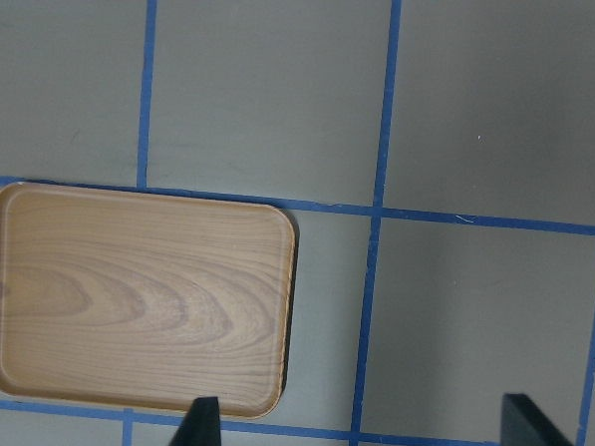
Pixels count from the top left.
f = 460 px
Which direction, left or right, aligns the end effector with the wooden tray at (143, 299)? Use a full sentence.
The wooden tray at (143, 299) is positioned to the gripper's left.
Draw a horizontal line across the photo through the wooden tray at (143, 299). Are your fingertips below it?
Yes.
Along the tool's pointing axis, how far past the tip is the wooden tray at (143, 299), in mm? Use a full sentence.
Ignoring sideways offset, the wooden tray at (143, 299) is ahead of the fingertips along the gripper's axis by 321mm.
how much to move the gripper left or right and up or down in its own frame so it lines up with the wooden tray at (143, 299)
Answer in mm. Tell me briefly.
It's 202mm to the left and 41mm down.
